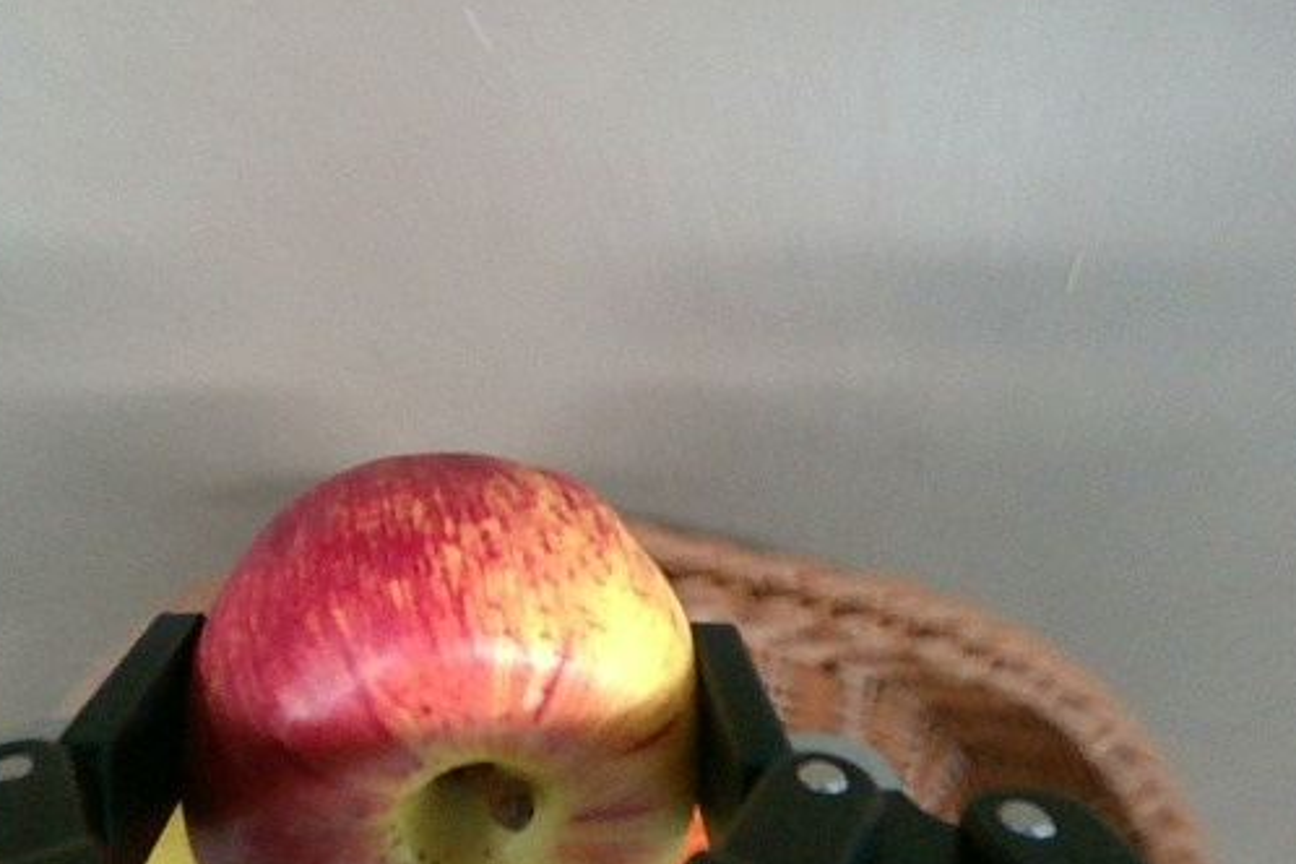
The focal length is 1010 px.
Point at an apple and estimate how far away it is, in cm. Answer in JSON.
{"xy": [441, 683], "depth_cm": 11.6}
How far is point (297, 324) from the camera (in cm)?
30.6
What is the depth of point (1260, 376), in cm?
34.0
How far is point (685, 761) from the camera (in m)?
0.130
